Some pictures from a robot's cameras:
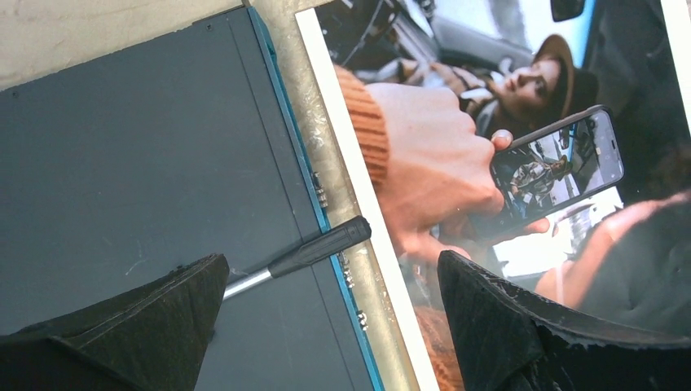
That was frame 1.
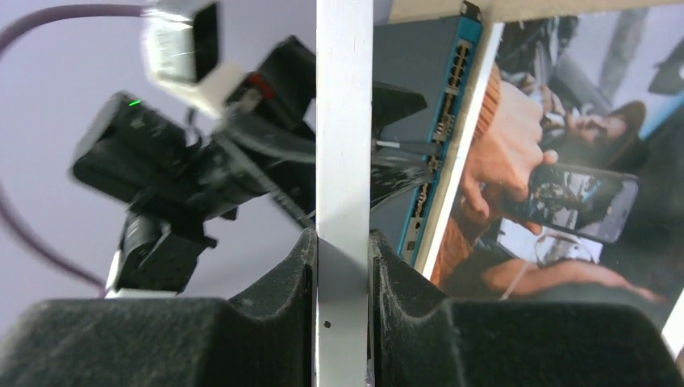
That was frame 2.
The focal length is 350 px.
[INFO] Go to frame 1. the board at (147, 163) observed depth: 262 mm
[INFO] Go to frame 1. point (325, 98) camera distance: 292 mm
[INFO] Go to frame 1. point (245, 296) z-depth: 273 mm
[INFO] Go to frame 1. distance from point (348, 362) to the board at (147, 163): 220 mm
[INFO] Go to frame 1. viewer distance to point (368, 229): 259 mm
